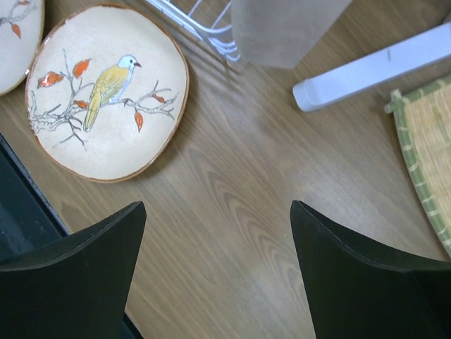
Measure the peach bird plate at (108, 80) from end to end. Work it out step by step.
True size ≈ 19.1 cm
Edges: (62, 165), (149, 20)
Apparent size = √((149 − 62)² + (165 − 20)²) = 169 px
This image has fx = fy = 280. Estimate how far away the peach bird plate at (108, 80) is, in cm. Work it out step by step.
Depth = focal length × true size ÷ apparent size = 280 × 19.1 ÷ 169 = 31.6 cm
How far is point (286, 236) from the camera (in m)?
0.303
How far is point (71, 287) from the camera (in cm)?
8.0
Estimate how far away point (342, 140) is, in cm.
29.4
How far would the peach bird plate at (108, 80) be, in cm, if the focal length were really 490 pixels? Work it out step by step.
Depth = focal length × true size ÷ apparent size = 490 × 19.1 ÷ 169 = 55.4 cm
